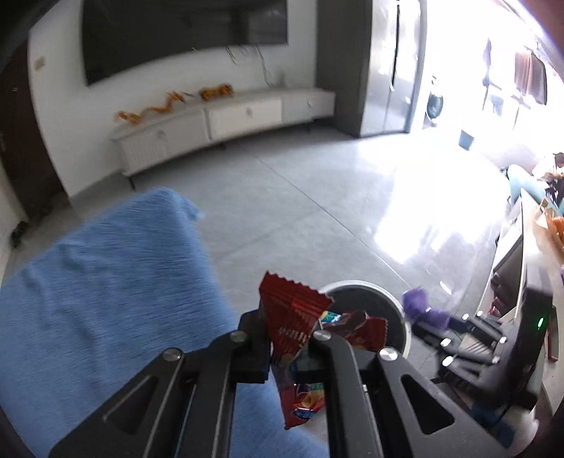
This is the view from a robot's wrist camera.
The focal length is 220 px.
[request] Need the farther of the trash bin located at column 394, row 302 and the blue-covered table located at column 105, row 282 from the camera.
[reply] trash bin
[request] Roughly how much farther back than the red snack wrapper located at column 294, row 331 is the spot at pixel column 259, row 276? Report lengths in cm.
[reply] 70.2
[request] From the camera, how far is the spot at pixel column 370, row 69? Report lengths in cm.
[reply] 122.4
[request] Estimate how far from the lens the spot at pixel column 126, row 264 is. Report lengths in cm.
[reply] 24.4
[request] In this picture, how far from the camera is the spot at pixel column 255, row 129? Report lengths in cm.
[reply] 148.1
[request] Please tell me whether the spot at pixel column 293, row 204 or the spot at pixel column 352, row 74 is farther from the camera.
[reply] spot at pixel column 352, row 74
[request] Distance of the spot at pixel column 262, row 138 from the lens? Report lengths in cm.
[reply] 166.6
